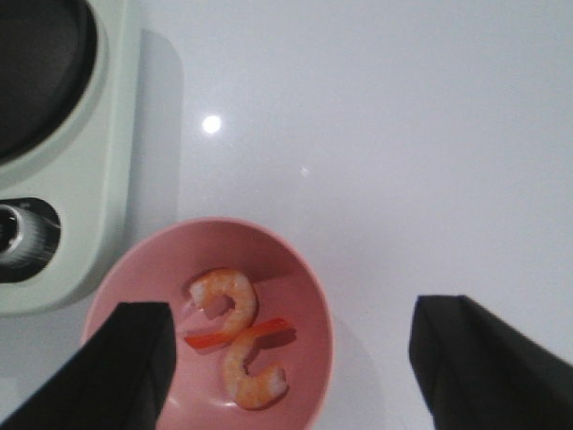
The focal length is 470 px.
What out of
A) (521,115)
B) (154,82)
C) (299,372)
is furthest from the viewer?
(154,82)

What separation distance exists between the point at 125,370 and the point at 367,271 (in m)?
0.229

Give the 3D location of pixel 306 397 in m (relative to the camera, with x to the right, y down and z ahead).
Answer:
(0.010, 0.095, 0.246)

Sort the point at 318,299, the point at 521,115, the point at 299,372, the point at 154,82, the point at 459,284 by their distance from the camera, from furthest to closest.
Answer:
the point at 154,82 > the point at 521,115 > the point at 459,284 > the point at 299,372 > the point at 318,299

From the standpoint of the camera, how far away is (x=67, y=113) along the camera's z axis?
28.6cm

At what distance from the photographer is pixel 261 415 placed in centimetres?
26.5

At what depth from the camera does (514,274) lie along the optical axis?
28.4 centimetres

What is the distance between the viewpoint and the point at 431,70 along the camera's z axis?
329 mm

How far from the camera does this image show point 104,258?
0.272 m

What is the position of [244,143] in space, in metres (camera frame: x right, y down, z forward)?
(-0.030, -0.051, 0.330)

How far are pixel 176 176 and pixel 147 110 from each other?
2.45 inches

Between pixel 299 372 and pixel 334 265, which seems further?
pixel 334 265

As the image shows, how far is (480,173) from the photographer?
304 millimetres

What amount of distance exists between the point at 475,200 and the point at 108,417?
27.5 centimetres

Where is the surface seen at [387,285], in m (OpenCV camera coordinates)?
(0.063, 0.044, 0.292)

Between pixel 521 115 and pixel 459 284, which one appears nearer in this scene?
pixel 459 284

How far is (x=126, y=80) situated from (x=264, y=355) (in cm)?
20.1

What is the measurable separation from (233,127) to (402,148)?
0.394 ft

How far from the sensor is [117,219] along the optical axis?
28.5 cm

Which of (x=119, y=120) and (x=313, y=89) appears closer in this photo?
(x=119, y=120)

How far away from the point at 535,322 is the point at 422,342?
0.215m

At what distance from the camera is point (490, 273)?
0.939 feet

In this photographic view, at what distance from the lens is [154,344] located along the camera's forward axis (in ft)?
0.291
